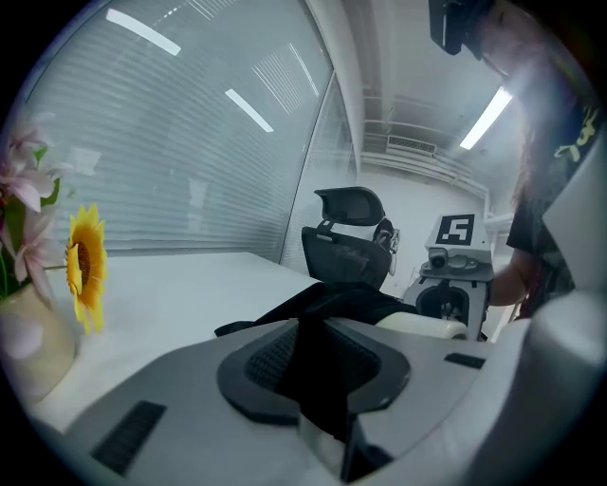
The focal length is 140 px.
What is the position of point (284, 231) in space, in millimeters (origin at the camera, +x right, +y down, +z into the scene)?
(-137, -90, 879)

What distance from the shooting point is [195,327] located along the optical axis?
0.149 meters

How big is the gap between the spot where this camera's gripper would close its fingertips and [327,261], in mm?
600

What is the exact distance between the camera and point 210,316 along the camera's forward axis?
0.179 meters

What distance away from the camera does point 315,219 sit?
1.274 m

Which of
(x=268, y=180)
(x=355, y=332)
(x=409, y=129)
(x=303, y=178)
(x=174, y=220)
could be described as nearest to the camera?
(x=355, y=332)

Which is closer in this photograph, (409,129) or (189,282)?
(189,282)

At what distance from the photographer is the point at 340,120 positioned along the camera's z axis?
3.892ft

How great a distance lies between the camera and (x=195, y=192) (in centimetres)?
35.7

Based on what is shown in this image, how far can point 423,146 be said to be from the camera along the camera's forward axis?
183.6 cm

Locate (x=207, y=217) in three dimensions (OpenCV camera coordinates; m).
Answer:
(-0.330, -0.093, 0.418)

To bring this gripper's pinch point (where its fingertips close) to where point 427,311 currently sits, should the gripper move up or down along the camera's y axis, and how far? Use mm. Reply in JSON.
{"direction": "down", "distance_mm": 36}

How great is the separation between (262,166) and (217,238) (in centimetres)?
36.0

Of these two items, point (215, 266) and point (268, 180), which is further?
point (268, 180)

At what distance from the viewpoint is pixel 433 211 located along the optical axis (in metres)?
2.419

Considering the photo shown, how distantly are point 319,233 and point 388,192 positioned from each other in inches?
115.57

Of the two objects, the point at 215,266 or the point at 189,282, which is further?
the point at 215,266

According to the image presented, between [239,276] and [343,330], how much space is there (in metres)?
0.332

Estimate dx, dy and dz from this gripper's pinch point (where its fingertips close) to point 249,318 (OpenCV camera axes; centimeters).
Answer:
(-10.0, 6.6, 10.0)

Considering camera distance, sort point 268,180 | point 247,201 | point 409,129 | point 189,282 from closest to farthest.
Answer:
point 189,282 → point 247,201 → point 268,180 → point 409,129

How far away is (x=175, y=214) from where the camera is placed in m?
0.321

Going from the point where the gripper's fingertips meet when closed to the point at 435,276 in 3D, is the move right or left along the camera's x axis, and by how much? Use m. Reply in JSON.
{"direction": "right", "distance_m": 0.175}

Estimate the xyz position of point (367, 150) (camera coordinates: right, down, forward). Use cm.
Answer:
(128.9, -200.5, 255.4)

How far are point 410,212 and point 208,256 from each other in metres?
3.409

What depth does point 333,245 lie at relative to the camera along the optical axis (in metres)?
0.614

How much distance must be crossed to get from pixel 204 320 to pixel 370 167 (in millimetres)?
3650

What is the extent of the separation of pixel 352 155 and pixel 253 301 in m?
2.471
